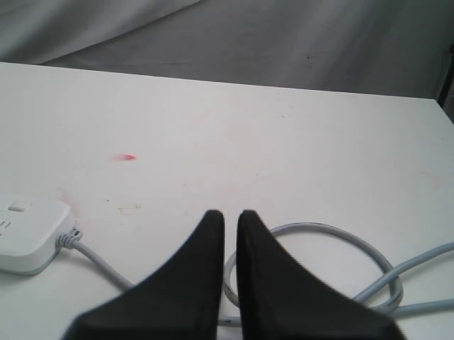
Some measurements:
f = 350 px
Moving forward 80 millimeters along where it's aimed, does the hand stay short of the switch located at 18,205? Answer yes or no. Yes
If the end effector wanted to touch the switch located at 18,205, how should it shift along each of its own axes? Left: 199 millimeters, down: 90 millimeters and forward: 203 millimeters
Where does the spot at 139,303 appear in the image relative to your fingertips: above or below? Below
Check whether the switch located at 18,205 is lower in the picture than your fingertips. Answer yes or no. No
